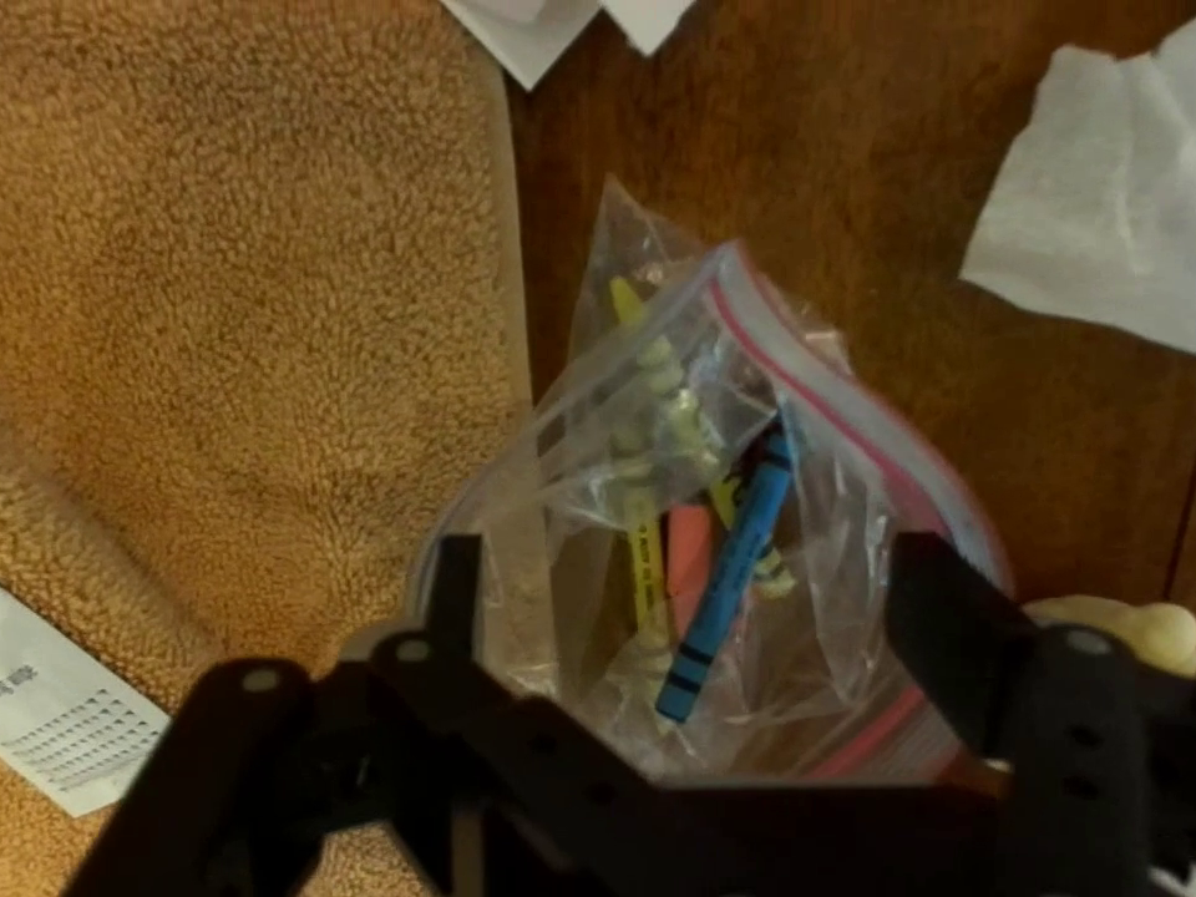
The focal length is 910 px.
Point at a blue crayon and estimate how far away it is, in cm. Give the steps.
Pixel: (746, 543)
Opposite edges: (670, 718), (787, 446)
Size in the image = √((787 − 670)² + (718 − 446)²) = 296 px
Actual size ≈ 7.5 cm
Depth = focal length × actual size / size in the image = 910 × 7.5 / 296 = 23.1 cm
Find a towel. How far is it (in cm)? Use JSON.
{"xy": [121, 282], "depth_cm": 19.5}
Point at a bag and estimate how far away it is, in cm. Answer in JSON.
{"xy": [708, 419], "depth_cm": 20.9}
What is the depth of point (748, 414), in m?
0.208
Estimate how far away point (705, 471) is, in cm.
21.3
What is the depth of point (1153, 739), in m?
0.112
